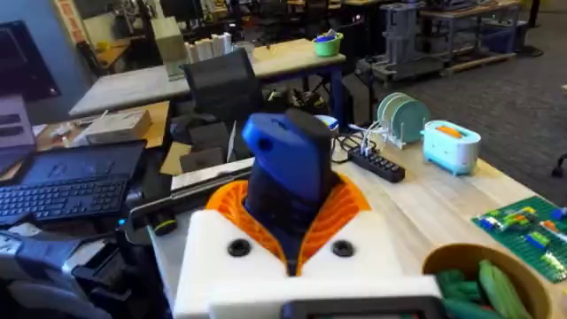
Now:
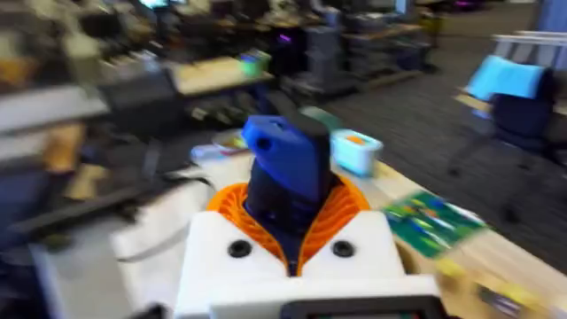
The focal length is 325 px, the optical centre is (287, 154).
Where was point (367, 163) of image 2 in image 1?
[464, 159]
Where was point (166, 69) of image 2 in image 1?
[242, 50]
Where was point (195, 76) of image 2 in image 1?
[268, 57]
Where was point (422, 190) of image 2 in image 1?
[533, 194]
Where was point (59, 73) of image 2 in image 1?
[147, 54]
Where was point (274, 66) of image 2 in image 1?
[347, 46]
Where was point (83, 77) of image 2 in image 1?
[167, 58]
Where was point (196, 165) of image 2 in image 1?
hidden
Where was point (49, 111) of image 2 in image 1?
[138, 89]
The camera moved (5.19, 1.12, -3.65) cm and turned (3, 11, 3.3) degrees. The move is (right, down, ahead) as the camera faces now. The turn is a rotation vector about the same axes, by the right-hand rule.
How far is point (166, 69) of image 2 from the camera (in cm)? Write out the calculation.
Match in image 1: (242, 50)
Lens distortion: small
Corrected for the turn = (242, 50) rotated by (-3, -11, -3.3) degrees = (171, 69)
Parallax in x = 171 - 166 = 5 px, too small to triangulate
Estimated depth ~ 204.4 cm
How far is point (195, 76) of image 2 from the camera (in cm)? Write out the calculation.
Match in image 1: (268, 57)
Lens distortion: small
Corrected for the turn = (268, 57) rotated by (-3, -11, -3.3) degrees = (199, 76)
Parallax in x = 199 - 195 = 4 px, too small to triangulate
Estimated depth ~ 240.4 cm
